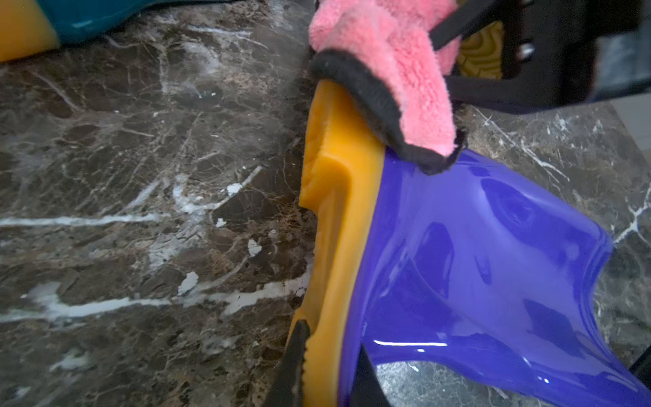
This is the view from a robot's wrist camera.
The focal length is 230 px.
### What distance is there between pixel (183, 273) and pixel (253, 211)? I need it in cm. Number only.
5.1

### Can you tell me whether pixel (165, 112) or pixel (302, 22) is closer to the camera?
pixel (165, 112)

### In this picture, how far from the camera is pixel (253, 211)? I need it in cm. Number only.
15.2

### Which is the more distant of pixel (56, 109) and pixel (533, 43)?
pixel (56, 109)

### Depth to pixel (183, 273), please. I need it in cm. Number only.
12.9

